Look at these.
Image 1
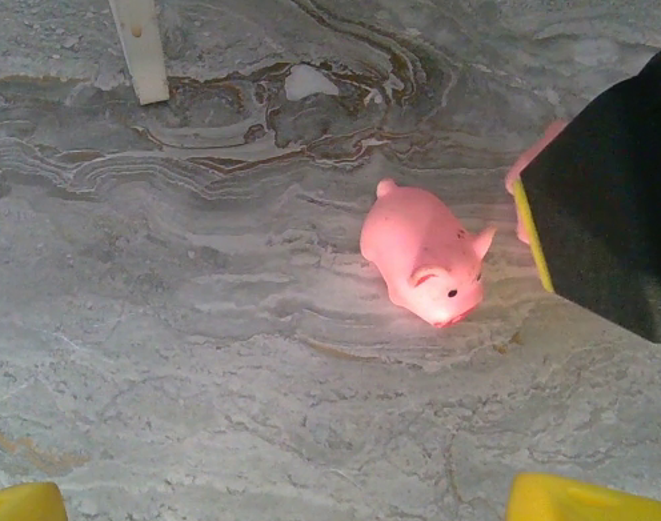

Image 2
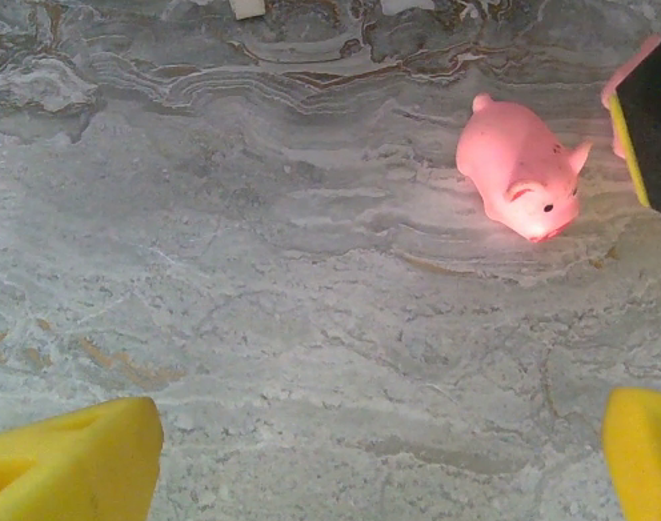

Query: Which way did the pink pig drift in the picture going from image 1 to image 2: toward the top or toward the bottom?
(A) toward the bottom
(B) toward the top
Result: B
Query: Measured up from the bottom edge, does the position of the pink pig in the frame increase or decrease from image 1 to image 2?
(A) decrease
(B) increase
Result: B
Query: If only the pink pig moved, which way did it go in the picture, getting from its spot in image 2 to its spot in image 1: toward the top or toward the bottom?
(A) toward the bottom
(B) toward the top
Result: A
